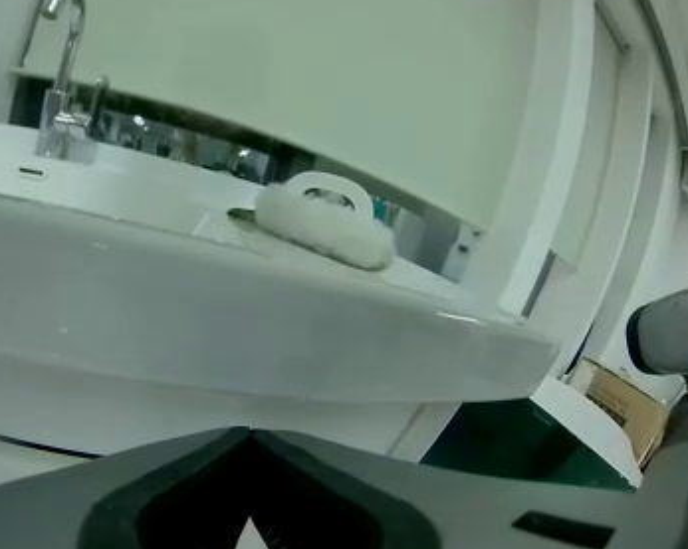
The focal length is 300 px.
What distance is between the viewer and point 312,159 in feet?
2.626

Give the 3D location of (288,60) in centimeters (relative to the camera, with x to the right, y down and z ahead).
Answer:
(-10.4, -52.8, 64.6)

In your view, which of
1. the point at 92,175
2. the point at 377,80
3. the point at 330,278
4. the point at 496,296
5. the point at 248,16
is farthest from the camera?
the point at 496,296

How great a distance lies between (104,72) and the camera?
447 millimetres

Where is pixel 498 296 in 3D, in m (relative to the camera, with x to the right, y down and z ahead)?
(0.573, 0.076, 1.123)

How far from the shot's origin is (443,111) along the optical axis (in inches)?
35.81

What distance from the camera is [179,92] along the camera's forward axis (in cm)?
54.9

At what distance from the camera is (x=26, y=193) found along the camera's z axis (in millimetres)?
251

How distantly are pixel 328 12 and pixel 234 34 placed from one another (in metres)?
0.256

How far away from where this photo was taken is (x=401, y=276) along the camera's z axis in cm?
34.7

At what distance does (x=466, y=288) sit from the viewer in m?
1.215

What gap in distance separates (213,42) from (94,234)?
734mm

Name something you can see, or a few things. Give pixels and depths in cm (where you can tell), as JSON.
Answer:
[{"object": "white cloth", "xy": [326, 222], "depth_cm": 33.9}, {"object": "chrome tap", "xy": [66, 60], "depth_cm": 26.5}, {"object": "white sink counter", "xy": [106, 298]}]

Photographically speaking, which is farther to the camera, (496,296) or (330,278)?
(496,296)

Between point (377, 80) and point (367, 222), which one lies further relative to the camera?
point (377, 80)

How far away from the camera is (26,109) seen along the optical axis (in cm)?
41.8

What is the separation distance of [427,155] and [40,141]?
97.3 cm

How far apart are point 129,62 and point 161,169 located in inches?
12.99
